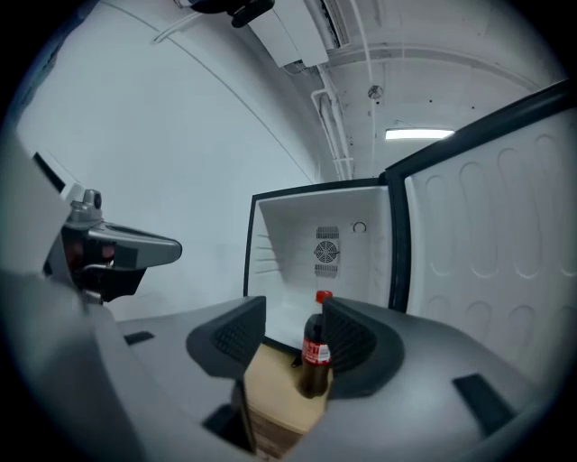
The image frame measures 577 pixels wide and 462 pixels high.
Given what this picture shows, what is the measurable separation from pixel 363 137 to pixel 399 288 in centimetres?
369.2

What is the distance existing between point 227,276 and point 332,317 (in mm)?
864

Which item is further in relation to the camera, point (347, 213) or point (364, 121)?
point (364, 121)

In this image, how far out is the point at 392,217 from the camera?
0.760 feet

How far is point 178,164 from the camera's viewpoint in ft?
1.69

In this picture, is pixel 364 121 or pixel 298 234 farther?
pixel 364 121

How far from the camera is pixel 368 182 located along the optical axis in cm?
29.0

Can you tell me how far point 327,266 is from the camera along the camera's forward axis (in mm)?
507

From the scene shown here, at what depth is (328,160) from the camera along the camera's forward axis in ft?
10.76

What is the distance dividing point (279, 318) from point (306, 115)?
2982mm

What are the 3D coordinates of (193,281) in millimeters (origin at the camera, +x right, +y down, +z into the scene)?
(-504, 274, 593)

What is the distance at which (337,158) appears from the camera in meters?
2.39

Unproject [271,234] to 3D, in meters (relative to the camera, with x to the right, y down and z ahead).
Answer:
(-0.070, 0.019, 0.503)

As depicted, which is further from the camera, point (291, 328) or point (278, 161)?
point (278, 161)

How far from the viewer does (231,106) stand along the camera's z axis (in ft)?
2.45

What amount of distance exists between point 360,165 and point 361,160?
0.27 meters

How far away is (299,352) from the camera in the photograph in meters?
0.29

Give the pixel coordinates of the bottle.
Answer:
[315,355]
